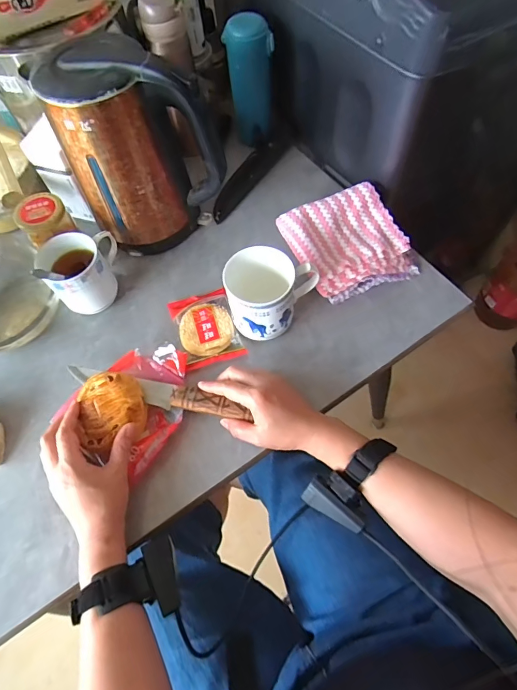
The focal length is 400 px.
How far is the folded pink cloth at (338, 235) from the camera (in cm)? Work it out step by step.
Edge pixels: (299, 263), (398, 226)
True size: about 15.2 cm
Size in the image = sqrt((398 - 299)^2 + (263 - 226)^2) = 106 px
Distance = focal length * true size / size in the image = 400 * 15.2 / 106 = 57.4 cm
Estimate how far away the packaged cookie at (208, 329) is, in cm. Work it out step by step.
Edge pixels: (195, 296), (216, 363)
True size: about 9.7 cm
Size in the image = sqrt((216 - 195)^2 + (363 - 296)^2) = 70 px
Distance = focal length * true size / size in the image = 400 * 9.7 / 70 = 55.4 cm
